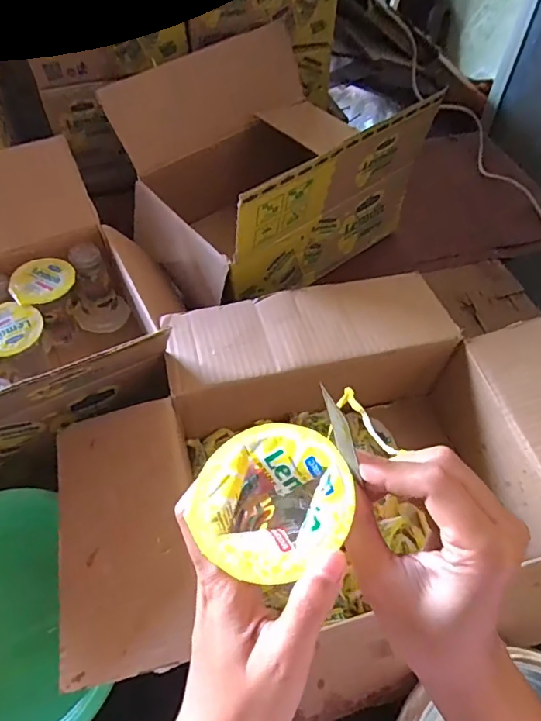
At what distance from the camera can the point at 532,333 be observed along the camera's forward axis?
545 millimetres

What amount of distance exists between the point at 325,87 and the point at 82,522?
80.4 centimetres

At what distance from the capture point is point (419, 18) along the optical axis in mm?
1744

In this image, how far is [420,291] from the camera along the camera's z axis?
594mm

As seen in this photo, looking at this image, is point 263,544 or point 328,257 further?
point 328,257

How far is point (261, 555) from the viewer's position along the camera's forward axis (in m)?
0.21

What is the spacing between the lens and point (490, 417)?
20.85 inches

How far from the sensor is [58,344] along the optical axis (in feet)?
2.27

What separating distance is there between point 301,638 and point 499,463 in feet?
1.34

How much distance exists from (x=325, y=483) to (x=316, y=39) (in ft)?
2.72

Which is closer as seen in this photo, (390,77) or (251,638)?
(251,638)

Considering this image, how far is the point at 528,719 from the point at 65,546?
359 mm

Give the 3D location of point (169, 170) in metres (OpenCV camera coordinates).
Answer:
(-0.152, -0.286, 0.746)

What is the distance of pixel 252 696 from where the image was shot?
0.659 ft

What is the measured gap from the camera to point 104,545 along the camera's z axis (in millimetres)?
438

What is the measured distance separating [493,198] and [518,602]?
719mm

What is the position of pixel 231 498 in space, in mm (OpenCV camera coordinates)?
(-18, 64, 231)

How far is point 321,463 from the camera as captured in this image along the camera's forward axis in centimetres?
23.5

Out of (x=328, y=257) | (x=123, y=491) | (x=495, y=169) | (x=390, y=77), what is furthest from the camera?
(x=390, y=77)

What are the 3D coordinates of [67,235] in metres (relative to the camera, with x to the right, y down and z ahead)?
(-0.272, -0.167, 0.664)

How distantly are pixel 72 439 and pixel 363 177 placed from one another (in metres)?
0.48

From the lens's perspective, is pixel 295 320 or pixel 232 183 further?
pixel 232 183

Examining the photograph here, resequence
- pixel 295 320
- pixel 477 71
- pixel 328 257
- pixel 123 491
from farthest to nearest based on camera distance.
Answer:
1. pixel 477 71
2. pixel 328 257
3. pixel 295 320
4. pixel 123 491
